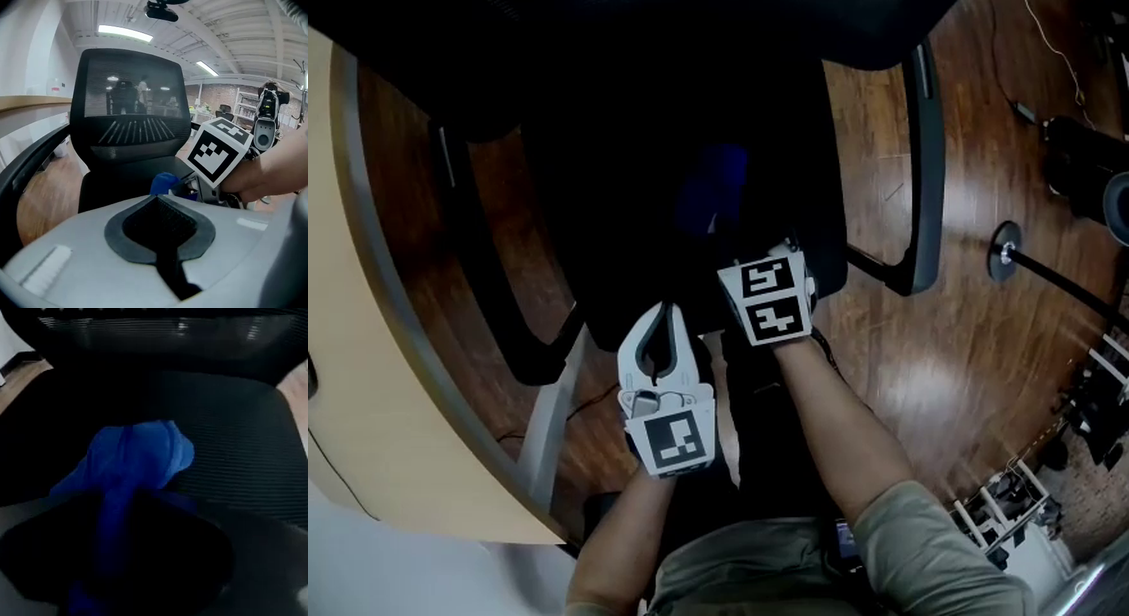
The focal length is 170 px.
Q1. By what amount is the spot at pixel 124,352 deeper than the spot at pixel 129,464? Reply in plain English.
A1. 0.125 m farther.

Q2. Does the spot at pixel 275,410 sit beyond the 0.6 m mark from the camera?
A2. No.

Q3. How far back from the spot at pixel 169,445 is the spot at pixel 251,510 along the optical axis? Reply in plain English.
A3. About 0.045 m further away.

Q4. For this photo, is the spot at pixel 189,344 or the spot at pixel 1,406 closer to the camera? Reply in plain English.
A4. The spot at pixel 189,344 is nearer.

